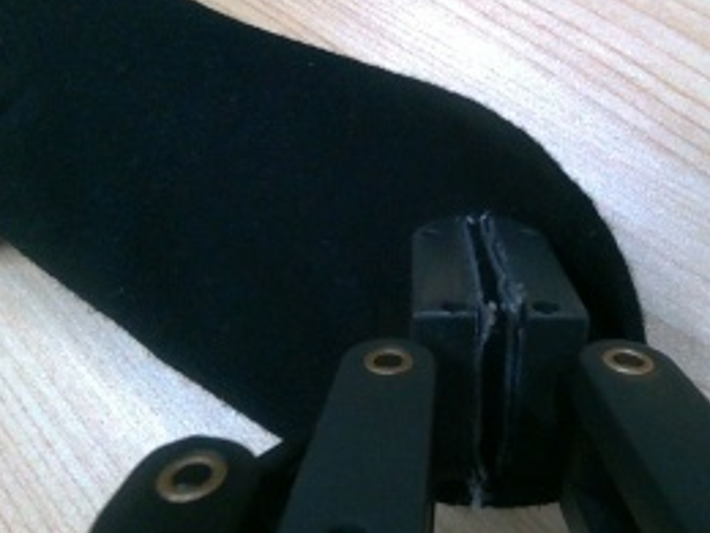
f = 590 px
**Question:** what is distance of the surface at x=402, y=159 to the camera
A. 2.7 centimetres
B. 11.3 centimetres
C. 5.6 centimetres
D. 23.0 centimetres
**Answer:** B

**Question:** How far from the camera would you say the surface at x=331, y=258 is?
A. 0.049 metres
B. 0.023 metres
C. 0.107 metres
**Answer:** C

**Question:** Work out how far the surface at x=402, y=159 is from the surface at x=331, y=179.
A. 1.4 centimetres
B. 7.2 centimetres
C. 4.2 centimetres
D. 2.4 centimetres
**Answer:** A

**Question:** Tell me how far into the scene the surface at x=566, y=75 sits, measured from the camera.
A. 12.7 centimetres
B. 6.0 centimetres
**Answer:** A

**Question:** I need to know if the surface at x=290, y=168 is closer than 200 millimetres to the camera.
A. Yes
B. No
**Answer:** A

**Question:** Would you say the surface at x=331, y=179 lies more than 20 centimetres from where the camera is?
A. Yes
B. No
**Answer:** B

